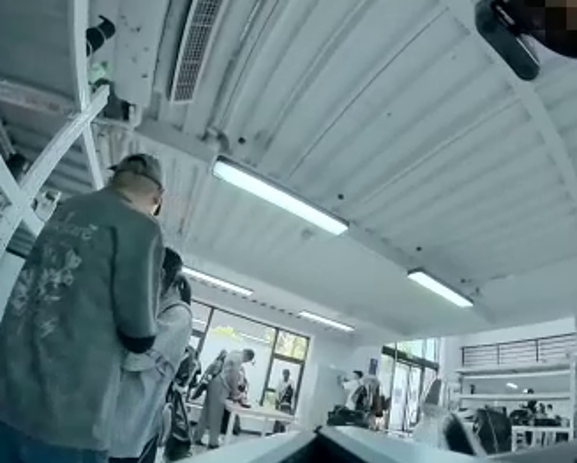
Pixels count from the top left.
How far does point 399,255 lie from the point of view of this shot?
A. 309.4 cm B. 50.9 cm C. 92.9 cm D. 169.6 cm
A. 309.4 cm

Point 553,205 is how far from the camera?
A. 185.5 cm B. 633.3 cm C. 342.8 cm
A. 185.5 cm

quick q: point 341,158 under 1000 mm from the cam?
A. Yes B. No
B. No

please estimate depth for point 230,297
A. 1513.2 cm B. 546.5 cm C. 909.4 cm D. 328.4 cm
B. 546.5 cm

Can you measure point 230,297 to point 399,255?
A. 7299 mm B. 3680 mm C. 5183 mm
B. 3680 mm

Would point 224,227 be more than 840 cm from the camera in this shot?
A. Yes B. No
B. No

